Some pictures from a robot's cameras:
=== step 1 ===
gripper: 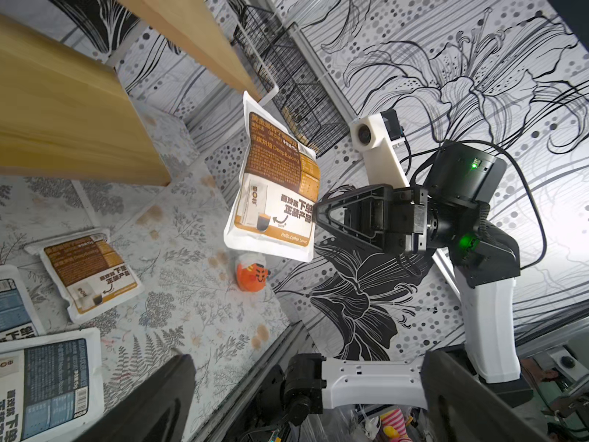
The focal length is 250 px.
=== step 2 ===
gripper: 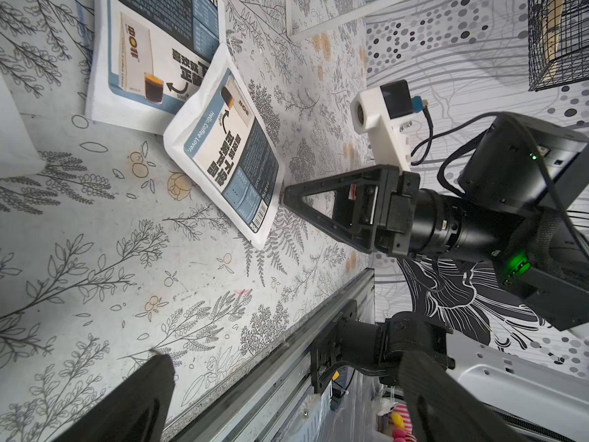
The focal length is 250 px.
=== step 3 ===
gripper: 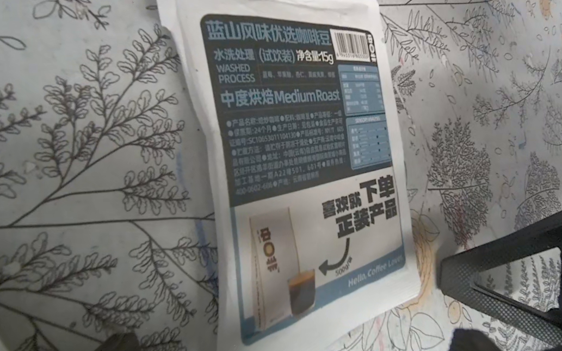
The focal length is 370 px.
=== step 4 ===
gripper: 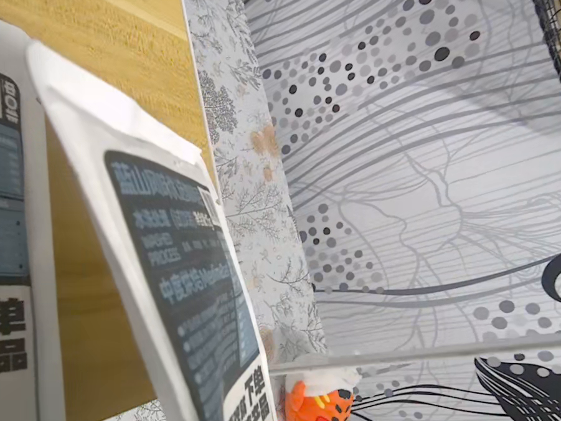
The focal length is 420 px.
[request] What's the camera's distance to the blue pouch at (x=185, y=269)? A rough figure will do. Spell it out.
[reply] Ninety-eight millimetres.
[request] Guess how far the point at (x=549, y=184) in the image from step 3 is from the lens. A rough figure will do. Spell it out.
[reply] Two hundred fifty-six millimetres.
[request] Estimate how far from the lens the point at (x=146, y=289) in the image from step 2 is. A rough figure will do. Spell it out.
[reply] One hundred forty millimetres.
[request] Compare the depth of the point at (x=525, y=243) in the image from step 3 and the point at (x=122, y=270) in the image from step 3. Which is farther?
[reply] The point at (x=525, y=243) in the image from step 3.
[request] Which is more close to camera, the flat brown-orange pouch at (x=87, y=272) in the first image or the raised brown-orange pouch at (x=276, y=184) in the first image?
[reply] The raised brown-orange pouch.
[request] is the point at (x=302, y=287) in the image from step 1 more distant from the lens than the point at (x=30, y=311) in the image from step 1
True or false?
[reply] True.
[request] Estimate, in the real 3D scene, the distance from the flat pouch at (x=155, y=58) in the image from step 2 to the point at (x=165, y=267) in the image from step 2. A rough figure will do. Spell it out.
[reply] One hundred eleven millimetres.
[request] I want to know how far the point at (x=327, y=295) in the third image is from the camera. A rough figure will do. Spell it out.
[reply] One hundred thirty-two millimetres.
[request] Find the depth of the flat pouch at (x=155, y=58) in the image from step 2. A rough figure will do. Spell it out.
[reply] One hundred thirty-three millimetres.
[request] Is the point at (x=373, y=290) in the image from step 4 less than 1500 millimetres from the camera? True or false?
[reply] True.
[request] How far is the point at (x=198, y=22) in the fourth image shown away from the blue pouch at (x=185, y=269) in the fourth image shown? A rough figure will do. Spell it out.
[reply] Four hundred eighty-two millimetres.
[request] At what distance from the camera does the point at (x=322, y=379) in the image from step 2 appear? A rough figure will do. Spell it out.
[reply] Three hundred thirty-seven millimetres.
